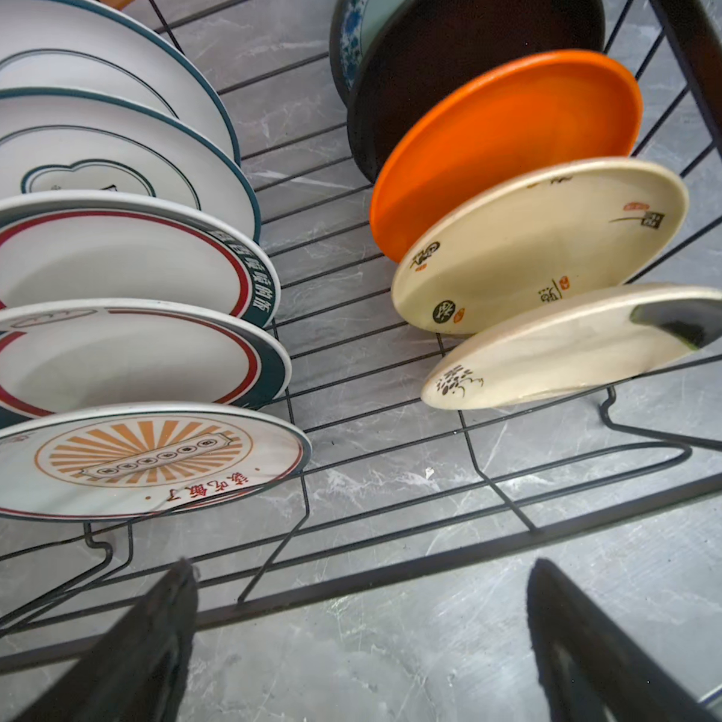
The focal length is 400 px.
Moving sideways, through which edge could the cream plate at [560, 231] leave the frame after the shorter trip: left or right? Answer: Right
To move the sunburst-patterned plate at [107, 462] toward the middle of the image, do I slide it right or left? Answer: Right
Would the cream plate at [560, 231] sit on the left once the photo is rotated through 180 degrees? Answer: Yes
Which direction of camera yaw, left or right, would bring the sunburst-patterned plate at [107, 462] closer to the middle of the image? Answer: Left
